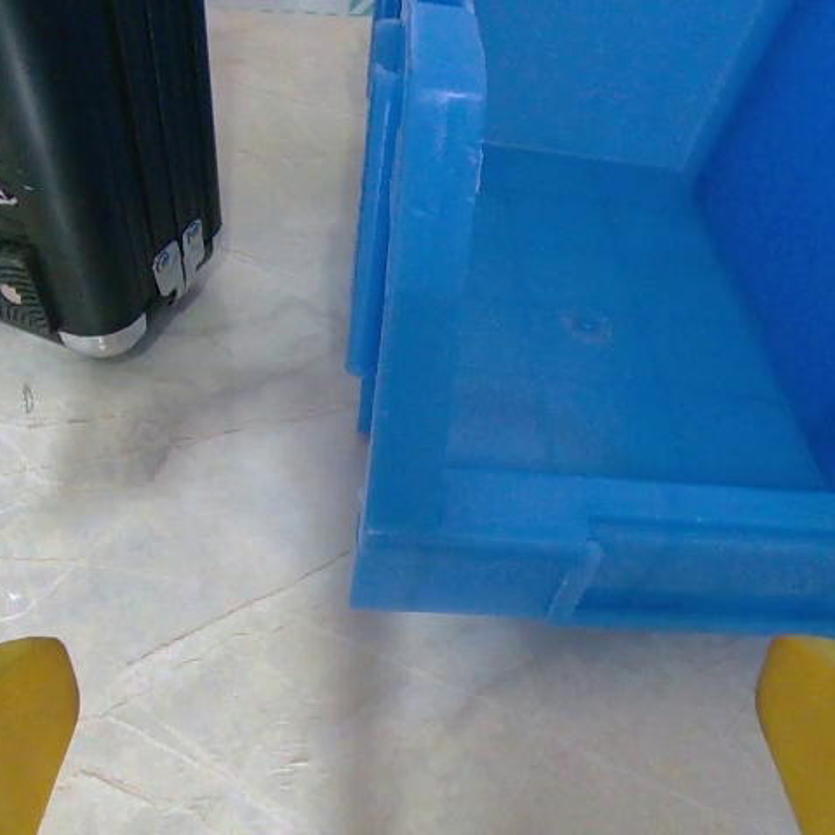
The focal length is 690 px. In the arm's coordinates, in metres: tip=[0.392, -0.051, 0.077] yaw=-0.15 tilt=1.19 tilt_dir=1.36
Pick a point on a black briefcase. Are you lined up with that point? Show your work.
Black briefcase: at (37, 157)
Where the gripper would land if lowered vertically: (370, 789)
Gap right in the picture ≈ -0.077 m
Gap up in the picture ≈ 0.093 m
Picture right, in the arm's axes = (cos(yaw), sin(yaw)) = (cos(-0.15), sin(-0.15)) = (0.989, -0.149)
Picture up, in the arm's axes = (-sin(yaw), cos(yaw)) = (0.149, 0.989)
Move = gap right * picture right + gap up * picture up = -0.077 * (0.989, -0.149) + 0.093 * (0.149, 0.989) = (-0.062, 0.103) m
Target = tip + move = (0.392, -0.051) + (-0.062, 0.103) = (0.330, 0.052) m
Distance to move = sqrt((-0.062)^2 + 0.103^2) = 0.120 m
Lined up (within 0.02 m)? 0.120 >= 0.02, so no
